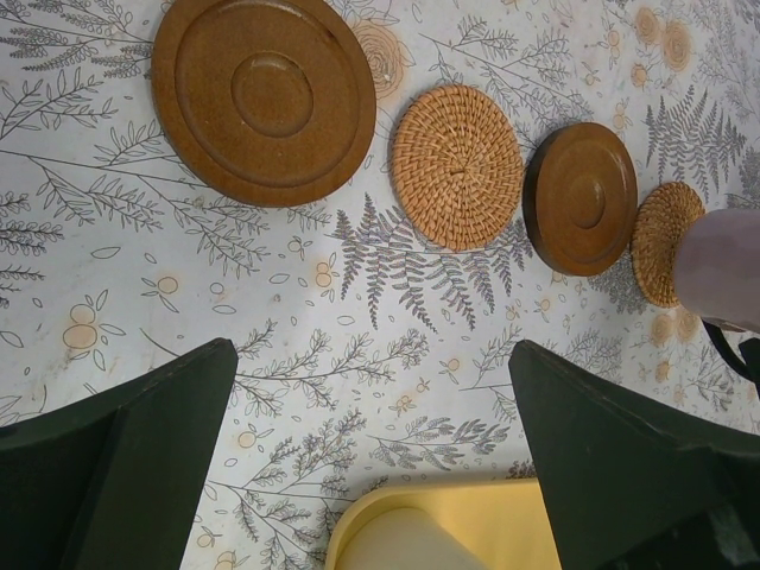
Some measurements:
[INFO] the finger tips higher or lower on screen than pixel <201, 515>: Higher.
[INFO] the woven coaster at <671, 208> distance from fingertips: 14 inches.
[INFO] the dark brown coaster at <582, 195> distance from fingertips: 10 inches.
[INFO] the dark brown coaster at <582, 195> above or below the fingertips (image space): Above.
